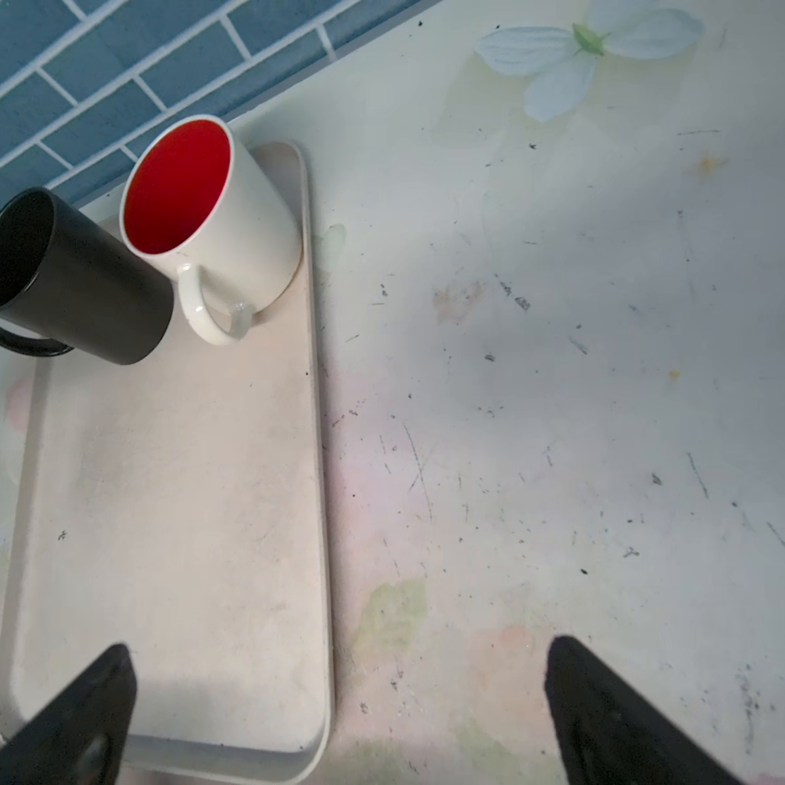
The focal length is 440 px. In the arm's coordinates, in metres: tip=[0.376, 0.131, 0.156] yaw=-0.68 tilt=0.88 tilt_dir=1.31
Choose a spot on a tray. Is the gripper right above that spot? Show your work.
Tray: at (169, 554)
Going straight down, the gripper lands at: (460, 609)
Gap right in the picture ≈ -0.183 m
Gap up in the picture ≈ 0.027 m
Picture right, in the arm's axes = (cos(yaw), sin(yaw)) = (cos(-0.68), sin(-0.68)) = (0.778, -0.629)
Picture up, in the arm's axes = (-sin(yaw), cos(yaw)) = (0.629, 0.778)
Move = gap right × picture right + gap up × picture up = -0.183 × (0.778, -0.629) + 0.027 × (0.629, 0.778) = (-0.125, 0.136) m
Goal = tip + move = (0.376, 0.131) + (-0.125, 0.136) = (0.251, 0.267) m
Distance to move = √((-0.125)² + 0.136²) = 0.185 m
Lined up (within 0.02 m)? 0.185 ≥ 0.02, so no
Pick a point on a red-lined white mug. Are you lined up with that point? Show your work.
Red-lined white mug: at (209, 222)
Going straight down, the gripper lands at: (460, 609)
Gap right in the picture ≈ -0.093 m
Gap up in the picture ≈ 0.179 m
Picture right, in the arm's axes = (cos(yaw), sin(yaw)) = (cos(-0.68), sin(-0.68)) = (0.778, -0.629)
Picture up, in the arm's axes = (-sin(yaw), cos(yaw)) = (0.629, 0.778)
Move = gap right × picture right + gap up × picture up = -0.093 × (0.778, -0.629) + 0.179 × (0.629, 0.778) = (0.040, 0.198) m
Goal = tip + move = (0.376, 0.131) + (0.040, 0.198) = (0.416, 0.329) m
Distance to move = √(0.040² + 0.198²) = 0.202 m
Lined up (within 0.02 m)? 0.202 ≥ 0.02, so no
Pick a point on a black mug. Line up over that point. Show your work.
Black mug: at (56, 276)
Going straight down, the gripper lands at: (460, 609)
Gap right in the picture ≈ -0.202 m
Gap up in the picture ≈ 0.175 m
Picture right, in the arm's axes = (cos(yaw), sin(yaw)) = (cos(-0.68), sin(-0.68)) = (0.778, -0.629)
Picture up, in the arm's axes = (-sin(yaw), cos(yaw)) = (0.629, 0.778)
Move = gap right × picture right + gap up × picture up = -0.202 × (0.778, -0.629) + 0.175 × (0.629, 0.778) = (-0.047, 0.263) m
Goal = tip + move = (0.376, 0.131) + (-0.047, 0.263) = (0.329, 0.394) m
Distance to move = √((-0.047)² + 0.263²) = 0.267 m
Lined up before moving (within 0.02 m)? 0.267 ≥ 0.02, so no
